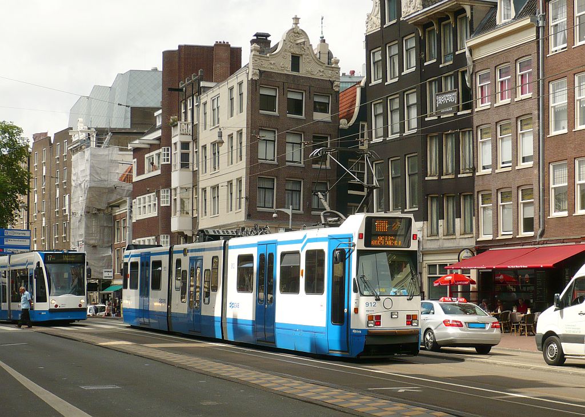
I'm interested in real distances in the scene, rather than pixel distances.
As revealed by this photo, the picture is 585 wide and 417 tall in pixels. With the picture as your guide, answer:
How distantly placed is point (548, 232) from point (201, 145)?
2844 centimetres

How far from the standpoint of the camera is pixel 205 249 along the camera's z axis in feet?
82.8

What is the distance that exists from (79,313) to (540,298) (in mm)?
18334

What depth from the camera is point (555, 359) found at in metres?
18.7

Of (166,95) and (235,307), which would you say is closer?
(235,307)

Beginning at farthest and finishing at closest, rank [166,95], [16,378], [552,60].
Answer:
[166,95], [552,60], [16,378]

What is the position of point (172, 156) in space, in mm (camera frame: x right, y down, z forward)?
(-8274, -3574, 60094)

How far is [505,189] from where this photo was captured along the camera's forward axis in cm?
3603

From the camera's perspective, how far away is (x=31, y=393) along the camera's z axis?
40.0ft

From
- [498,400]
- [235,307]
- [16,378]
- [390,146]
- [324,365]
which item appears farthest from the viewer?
[390,146]

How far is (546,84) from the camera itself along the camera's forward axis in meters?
33.7

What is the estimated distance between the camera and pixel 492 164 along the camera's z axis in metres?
36.6

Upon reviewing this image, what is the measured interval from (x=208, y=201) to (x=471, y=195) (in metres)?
21.3

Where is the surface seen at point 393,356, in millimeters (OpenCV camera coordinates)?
(2351, 3424, 20156)

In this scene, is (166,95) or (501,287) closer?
(501,287)

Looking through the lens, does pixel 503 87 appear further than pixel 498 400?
Yes

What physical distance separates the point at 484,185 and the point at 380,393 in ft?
85.2

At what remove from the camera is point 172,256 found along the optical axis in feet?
91.1

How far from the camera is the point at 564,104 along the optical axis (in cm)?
3297

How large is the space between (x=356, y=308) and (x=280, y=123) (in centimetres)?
3426

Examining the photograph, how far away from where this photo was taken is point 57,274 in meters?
34.8

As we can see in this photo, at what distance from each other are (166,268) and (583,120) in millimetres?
16214

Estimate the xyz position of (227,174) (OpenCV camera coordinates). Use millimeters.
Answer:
(-3909, -2049, 52406)
